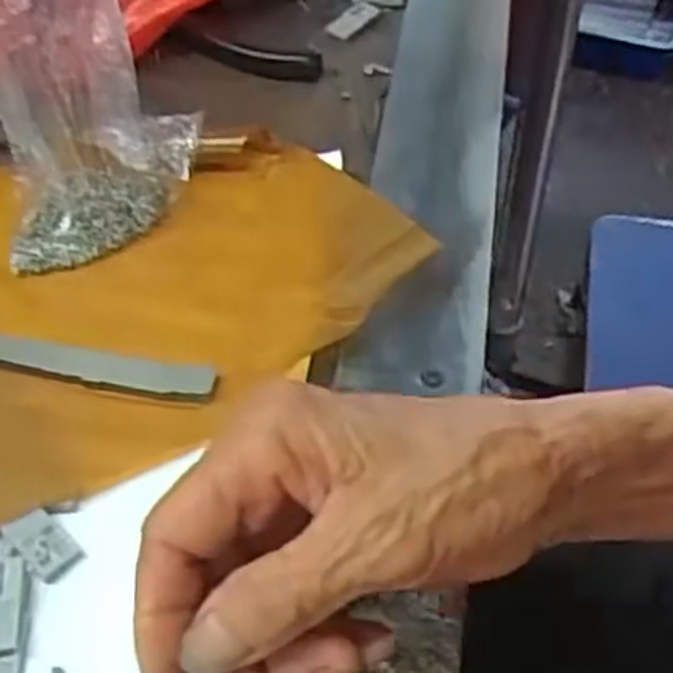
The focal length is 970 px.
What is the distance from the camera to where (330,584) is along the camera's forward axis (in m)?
0.223

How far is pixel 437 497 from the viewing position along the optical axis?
22.6cm

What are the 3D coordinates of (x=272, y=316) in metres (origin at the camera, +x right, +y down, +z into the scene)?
(-0.024, -0.008, 0.360)

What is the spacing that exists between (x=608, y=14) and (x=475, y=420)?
1904 millimetres

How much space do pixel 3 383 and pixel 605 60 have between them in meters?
1.612

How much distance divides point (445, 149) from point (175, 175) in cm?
11.8

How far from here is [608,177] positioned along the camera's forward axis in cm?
159.9

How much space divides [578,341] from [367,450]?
1.065 metres

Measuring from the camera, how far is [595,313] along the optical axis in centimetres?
119.4

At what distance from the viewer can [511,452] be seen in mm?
235

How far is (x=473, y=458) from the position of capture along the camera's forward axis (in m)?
0.233

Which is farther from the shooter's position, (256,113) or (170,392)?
(256,113)

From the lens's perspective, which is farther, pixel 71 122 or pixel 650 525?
pixel 71 122

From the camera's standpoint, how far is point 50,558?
288mm

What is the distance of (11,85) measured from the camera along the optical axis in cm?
38.5

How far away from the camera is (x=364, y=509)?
225mm

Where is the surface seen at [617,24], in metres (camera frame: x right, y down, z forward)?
(0.562, -0.626, 1.968)

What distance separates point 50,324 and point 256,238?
0.087m

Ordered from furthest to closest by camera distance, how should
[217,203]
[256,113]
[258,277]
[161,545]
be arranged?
[256,113] → [217,203] → [258,277] → [161,545]

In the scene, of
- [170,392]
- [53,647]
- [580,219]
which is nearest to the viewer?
[53,647]

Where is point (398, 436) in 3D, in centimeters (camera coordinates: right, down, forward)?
(1.5, 2.4, 23.7)

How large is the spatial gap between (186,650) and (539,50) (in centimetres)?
70.4

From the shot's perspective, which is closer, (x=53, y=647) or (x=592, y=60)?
(x=53, y=647)
